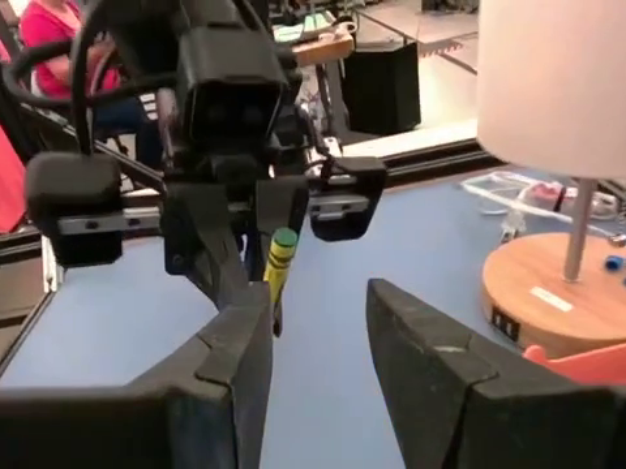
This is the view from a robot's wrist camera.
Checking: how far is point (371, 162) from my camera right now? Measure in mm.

247 millimeters

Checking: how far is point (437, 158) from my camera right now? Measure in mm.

690 millimeters

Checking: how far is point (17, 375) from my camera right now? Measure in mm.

445 millimeters

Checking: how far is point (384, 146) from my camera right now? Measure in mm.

756 millimeters

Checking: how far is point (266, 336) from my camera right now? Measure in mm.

91 millimeters

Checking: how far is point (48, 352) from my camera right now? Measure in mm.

468 millimeters

